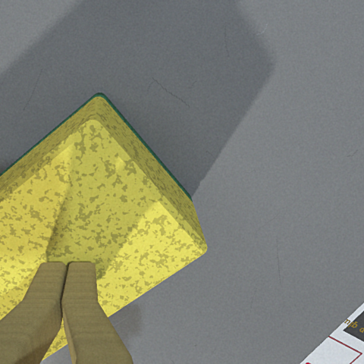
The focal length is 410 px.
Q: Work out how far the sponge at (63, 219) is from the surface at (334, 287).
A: The distance is about 5.4 inches.
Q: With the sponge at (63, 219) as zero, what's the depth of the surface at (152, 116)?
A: The surface at (152, 116) is farther by 1.2 inches.
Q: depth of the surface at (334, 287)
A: Depth: 8.0 inches.
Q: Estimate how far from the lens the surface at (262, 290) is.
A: The surface at (262, 290) sits about 7.9 inches away.
